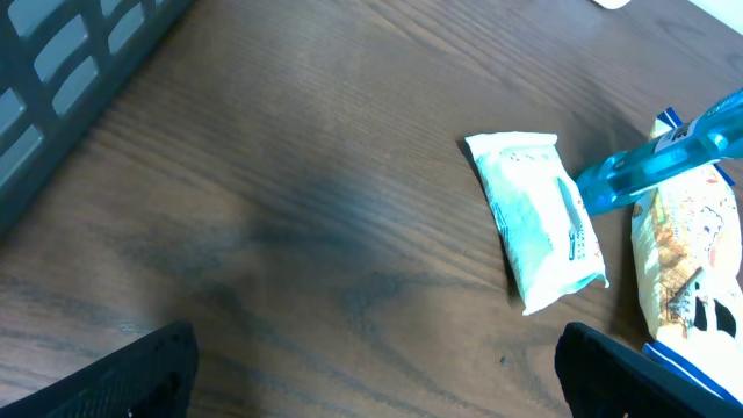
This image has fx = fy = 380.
<question>how far to the white wipes pack at x=535, y=201 from the fingertips
I need it in cm. Answer in a sentence.</question>
<answer>The straight-line distance between the gripper tips and the white wipes pack at x=535, y=201 is 18.2 centimetres.</answer>
